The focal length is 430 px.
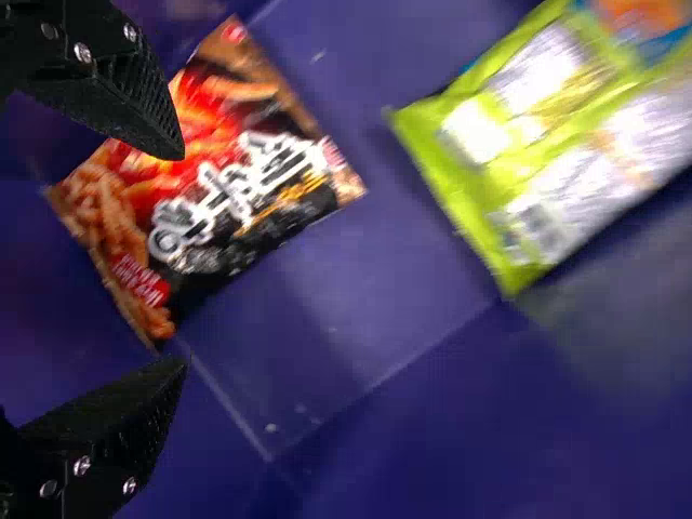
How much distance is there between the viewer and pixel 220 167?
0.326 meters

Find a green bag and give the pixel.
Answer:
[530,162]

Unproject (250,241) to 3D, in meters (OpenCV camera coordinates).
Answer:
(-0.079, -0.012, 0.336)

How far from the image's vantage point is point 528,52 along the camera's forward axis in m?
0.288

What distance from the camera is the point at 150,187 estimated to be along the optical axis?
332mm

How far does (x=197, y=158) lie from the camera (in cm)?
32.7

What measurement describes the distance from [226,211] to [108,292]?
12.2 cm

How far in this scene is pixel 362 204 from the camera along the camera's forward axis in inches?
14.02

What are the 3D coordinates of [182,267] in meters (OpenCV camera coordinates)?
(-0.134, 0.008, 0.337)

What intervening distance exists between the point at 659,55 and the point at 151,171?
36.2 cm

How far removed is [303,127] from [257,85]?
48 millimetres

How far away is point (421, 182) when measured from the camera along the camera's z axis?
13.88 inches

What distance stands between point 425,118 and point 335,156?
0.236ft

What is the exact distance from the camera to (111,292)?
34.5 cm

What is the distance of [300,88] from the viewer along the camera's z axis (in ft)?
1.146
